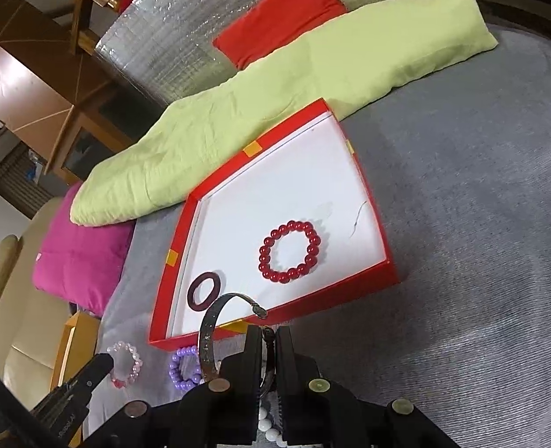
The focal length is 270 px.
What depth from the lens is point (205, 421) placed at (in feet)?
0.175

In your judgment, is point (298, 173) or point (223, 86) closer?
point (298, 173)

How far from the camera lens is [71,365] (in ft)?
1.284

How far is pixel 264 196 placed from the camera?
32.2 centimetres

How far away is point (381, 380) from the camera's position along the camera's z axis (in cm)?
12.9

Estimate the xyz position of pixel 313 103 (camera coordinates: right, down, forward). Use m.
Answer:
(0.050, -0.162, 0.331)

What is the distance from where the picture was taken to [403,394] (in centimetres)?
11.6

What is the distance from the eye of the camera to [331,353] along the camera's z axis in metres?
0.161

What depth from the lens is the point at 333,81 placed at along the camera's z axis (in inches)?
12.96

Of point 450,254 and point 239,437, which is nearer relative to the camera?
point 239,437

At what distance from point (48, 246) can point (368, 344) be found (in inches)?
32.02

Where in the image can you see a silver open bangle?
(212,338)

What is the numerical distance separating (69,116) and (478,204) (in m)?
1.125

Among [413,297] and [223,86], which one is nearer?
[413,297]

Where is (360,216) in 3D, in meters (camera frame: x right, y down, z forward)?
(0.070, -0.008, 0.216)

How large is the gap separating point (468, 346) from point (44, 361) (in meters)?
0.919

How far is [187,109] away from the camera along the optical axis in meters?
0.603

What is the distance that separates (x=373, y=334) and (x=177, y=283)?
26.3cm
